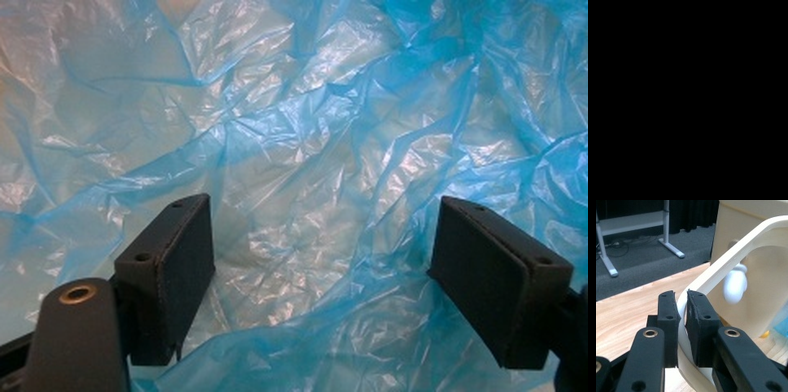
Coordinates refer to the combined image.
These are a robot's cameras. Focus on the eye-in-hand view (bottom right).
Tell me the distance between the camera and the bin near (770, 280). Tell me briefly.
Close to 0.269 m.
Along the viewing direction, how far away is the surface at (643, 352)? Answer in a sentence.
It's about 0.059 m away.
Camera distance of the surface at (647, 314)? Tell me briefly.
Approximately 0.447 m.
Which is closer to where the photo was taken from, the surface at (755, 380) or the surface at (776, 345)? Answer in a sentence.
The surface at (755, 380) is nearer the lens.
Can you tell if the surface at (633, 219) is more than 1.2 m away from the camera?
Yes.
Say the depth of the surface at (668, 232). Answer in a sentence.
The surface at (668, 232) sits about 2.019 m away.
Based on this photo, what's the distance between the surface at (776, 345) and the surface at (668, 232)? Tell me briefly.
roughly 1.854 m
